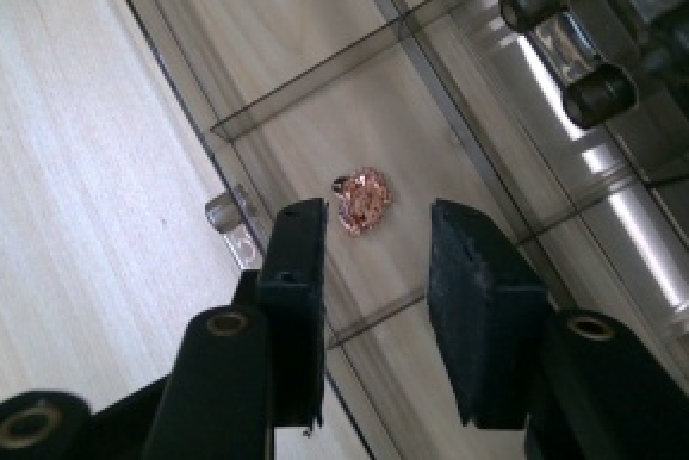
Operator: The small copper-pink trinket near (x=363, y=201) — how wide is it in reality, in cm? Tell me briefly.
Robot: Around 1.7 cm, I'd say.
